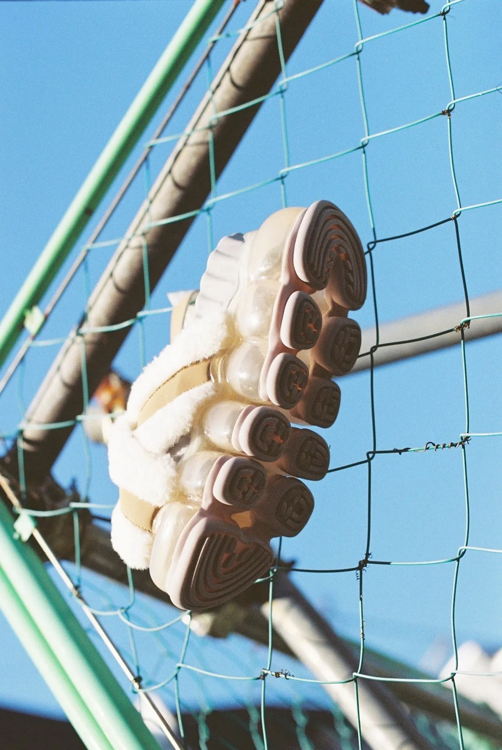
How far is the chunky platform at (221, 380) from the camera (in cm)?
165.4
